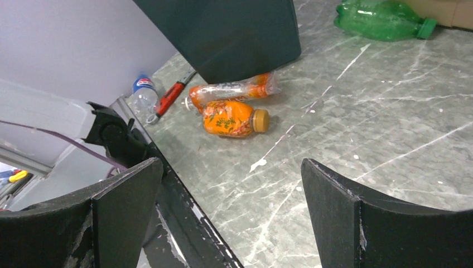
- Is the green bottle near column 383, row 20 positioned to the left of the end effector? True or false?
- False.
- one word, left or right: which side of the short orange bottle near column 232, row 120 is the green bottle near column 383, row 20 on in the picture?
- Right.
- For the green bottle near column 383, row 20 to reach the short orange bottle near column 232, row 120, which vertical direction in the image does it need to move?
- Down.
